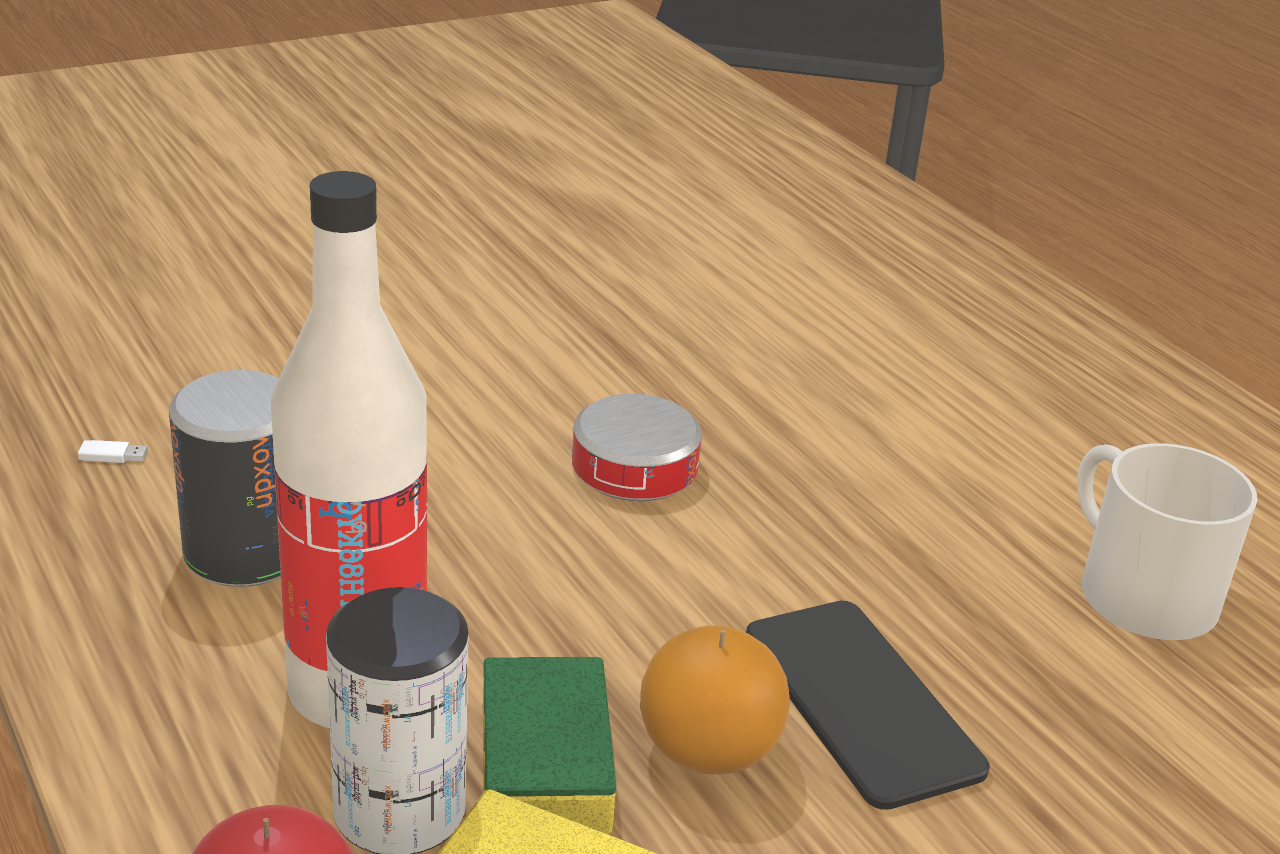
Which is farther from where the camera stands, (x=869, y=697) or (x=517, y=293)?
(x=517, y=293)

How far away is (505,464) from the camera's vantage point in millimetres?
1121

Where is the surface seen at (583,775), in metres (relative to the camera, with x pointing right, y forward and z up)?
(-0.028, 0.835, -0.173)

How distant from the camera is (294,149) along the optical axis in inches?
59.99

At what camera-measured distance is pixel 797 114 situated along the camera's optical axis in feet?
5.504

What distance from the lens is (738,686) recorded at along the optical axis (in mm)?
851

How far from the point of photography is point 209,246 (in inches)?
53.31

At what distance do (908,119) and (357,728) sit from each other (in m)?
1.900

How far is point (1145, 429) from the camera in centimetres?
121.5

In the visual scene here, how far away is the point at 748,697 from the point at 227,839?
0.872ft

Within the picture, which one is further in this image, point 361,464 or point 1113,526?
point 1113,526

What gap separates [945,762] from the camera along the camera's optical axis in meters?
0.898

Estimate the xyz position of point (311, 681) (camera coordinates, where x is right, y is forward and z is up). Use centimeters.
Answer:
(-17.3, 88.7, -13.4)

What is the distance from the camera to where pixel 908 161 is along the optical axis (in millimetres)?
2533

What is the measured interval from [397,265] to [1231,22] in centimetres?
342.4

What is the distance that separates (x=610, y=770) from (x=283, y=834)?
0.175m

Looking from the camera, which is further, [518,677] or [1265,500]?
[1265,500]
